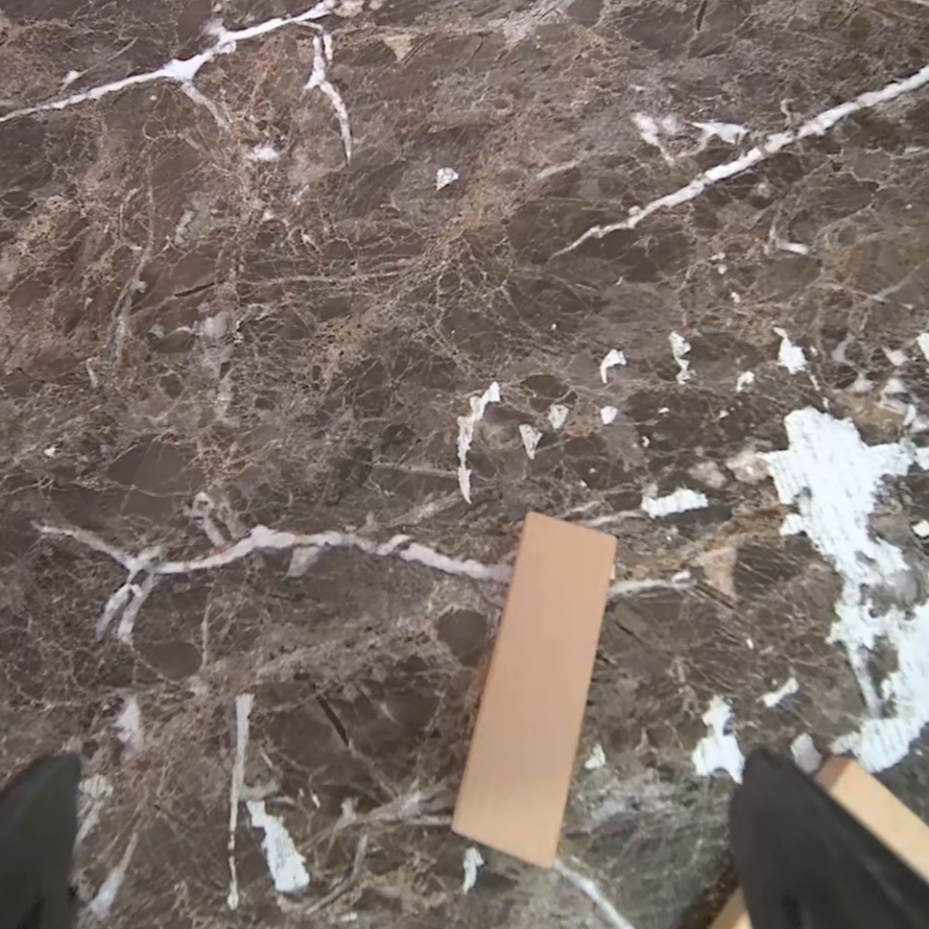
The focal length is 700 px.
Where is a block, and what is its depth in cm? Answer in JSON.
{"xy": [521, 743], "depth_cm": 20.0}
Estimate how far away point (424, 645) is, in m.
0.227
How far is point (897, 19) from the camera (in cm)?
28.7
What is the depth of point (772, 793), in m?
0.091
